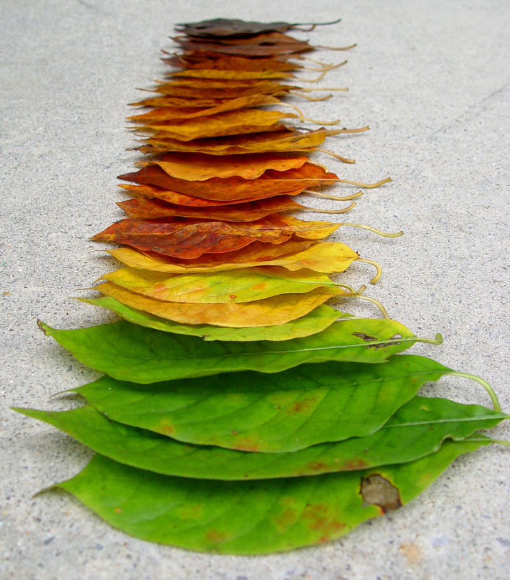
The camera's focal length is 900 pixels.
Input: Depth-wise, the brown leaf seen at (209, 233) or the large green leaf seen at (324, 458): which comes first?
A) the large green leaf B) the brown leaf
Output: A
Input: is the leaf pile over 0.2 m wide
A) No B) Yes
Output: A
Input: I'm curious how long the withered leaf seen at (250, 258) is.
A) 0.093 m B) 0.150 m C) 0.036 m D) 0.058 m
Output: A
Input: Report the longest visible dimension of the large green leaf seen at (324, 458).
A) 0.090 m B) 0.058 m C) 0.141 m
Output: C
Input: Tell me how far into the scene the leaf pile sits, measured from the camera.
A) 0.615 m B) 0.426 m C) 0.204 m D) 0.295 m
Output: D
